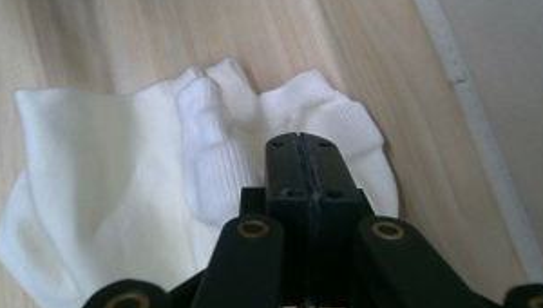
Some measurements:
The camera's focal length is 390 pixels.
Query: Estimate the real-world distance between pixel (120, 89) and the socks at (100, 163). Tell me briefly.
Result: The distance from pixel (120, 89) to the socks at (100, 163) is 35 millimeters.
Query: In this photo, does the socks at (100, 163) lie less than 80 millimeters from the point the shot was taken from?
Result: no
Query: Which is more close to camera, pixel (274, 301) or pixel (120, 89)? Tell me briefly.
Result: Of pixel (274, 301) and pixel (120, 89), the lower depth value goes to pixel (274, 301).
